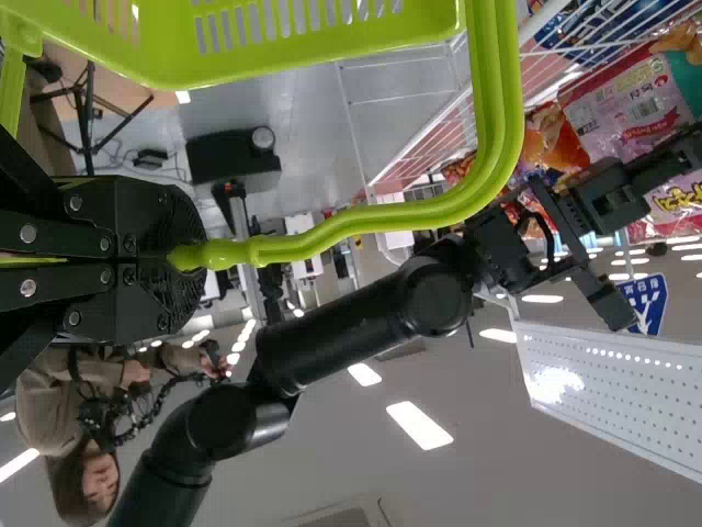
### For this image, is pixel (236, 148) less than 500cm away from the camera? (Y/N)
Y

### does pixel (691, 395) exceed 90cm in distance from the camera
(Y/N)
N

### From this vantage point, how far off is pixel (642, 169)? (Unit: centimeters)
37.8cm

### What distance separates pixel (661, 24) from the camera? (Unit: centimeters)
43.3cm

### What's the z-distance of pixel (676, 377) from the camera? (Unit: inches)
22.0in

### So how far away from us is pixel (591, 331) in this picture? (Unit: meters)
0.694m

